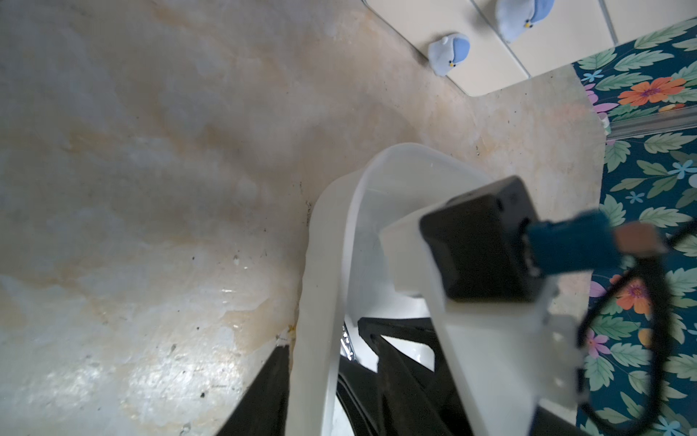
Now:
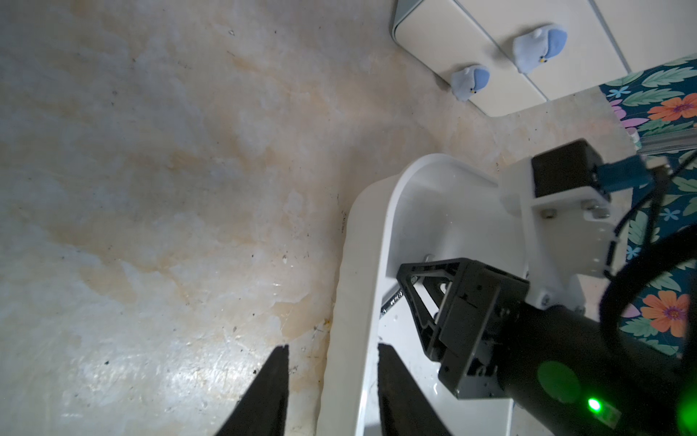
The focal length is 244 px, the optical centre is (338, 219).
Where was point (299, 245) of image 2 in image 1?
[254, 242]
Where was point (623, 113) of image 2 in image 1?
[595, 98]
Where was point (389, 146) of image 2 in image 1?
[360, 126]
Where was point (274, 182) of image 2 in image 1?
[219, 168]
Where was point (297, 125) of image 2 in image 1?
[246, 97]
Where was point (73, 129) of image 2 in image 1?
out of view
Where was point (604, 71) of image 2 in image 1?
[589, 40]
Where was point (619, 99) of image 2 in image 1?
[592, 83]
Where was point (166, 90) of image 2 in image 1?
[54, 44]
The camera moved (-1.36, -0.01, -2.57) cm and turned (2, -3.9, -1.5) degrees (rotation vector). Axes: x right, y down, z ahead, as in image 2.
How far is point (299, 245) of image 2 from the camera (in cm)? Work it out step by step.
Same point in image 1: (254, 242)
Lens distortion: small
Corrected for the turn = (254, 242) rotated by (-2, 3.9, 1.5) degrees = (271, 248)
Disparity in x = 271 - 299 = -28 px
Pixels from centre = 271 - 338 = -67 px
Depth = (focal length * move right - pixels from centre * move ahead) / disparity = (244 * (-1.36) - (-67) * (-2.57)) / (-28) = (-331.84 - 172.19) / (-28) = -504.03 / (-28) = 18.0 cm
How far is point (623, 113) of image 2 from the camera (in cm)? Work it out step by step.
Same point in image 1: (595, 98)
Lens distortion: small, but non-square pixels can throw off triangulation
Estimated depth ≈ 53.2 cm
